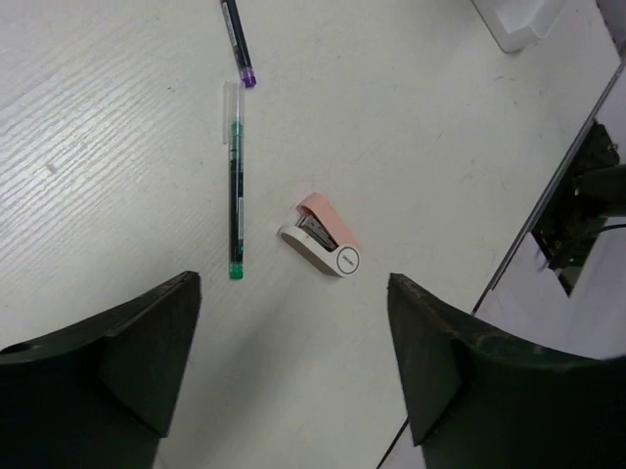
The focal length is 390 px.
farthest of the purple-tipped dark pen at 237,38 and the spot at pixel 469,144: spot at pixel 469,144
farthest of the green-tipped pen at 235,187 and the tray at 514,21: tray
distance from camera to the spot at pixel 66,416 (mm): 68
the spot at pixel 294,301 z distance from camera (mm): 303
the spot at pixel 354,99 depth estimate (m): 0.328
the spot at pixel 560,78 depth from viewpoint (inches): 18.5
